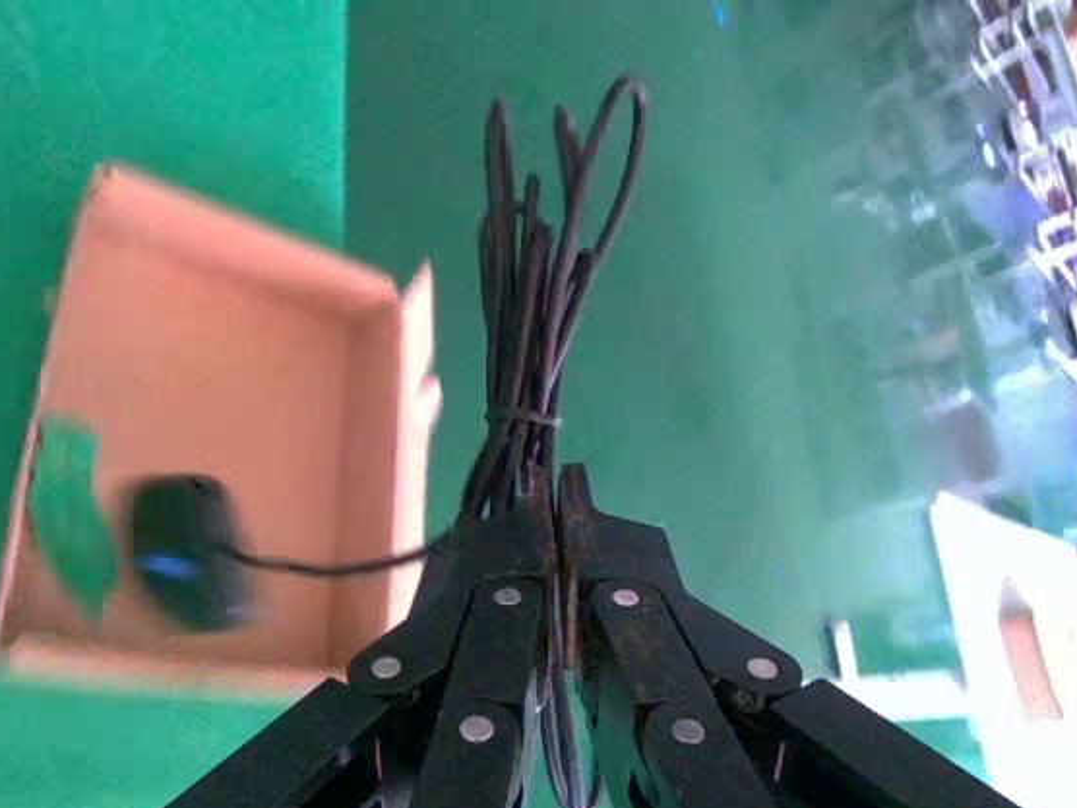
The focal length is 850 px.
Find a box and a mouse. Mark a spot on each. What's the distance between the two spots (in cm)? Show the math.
Box: at (235, 369), depth ≈ 45.1 cm
Mouse: at (184, 537), depth ≈ 40.5 cm
Gap across the image ≈ 8.7 cm
Depth gap = 45.1 − 40.5 = 4.6 cm
Straight-line distance = √(gap across the image² + depth gap²) = √(8.7² + 4.6²) = 9.8 cm
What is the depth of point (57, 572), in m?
0.370
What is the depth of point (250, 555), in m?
0.425
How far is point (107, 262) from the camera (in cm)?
41.8
